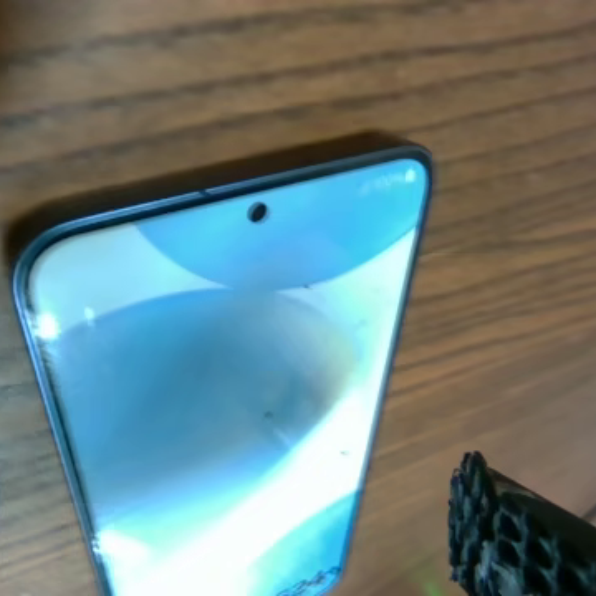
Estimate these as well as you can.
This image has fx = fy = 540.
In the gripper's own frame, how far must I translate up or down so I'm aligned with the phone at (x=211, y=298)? The up/down offset of the phone at (x=211, y=298) from the tool axis, in the tool frame, is 1.3 inches up.
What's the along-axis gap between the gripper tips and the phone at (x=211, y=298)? In the gripper's forward direction, the gap from the tips to the phone at (x=211, y=298) measures 0.4 inches.
